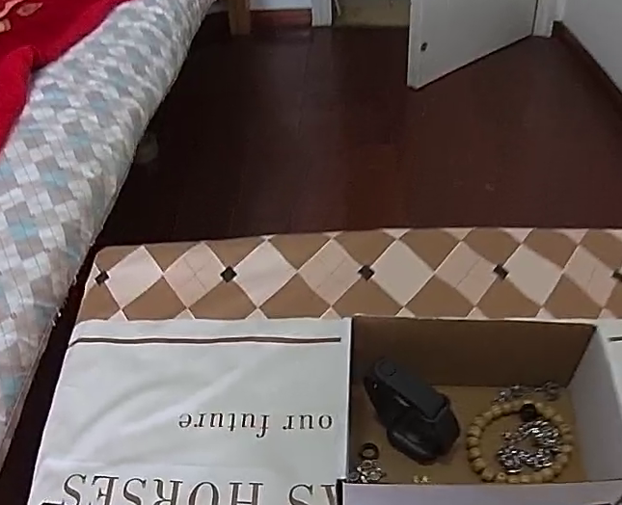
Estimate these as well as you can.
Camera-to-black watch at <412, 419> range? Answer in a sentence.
The distance from the camera to the black watch at <412, 419> is 0.37 meters.
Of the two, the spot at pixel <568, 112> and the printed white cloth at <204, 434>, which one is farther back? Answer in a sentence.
Of the spot at pixel <568, 112> and the printed white cloth at <204, 434>, the more distant from the viewpoint is the spot at pixel <568, 112>.
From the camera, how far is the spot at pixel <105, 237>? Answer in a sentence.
The camera sees the spot at pixel <105, 237> at a depth of 1.30 meters.
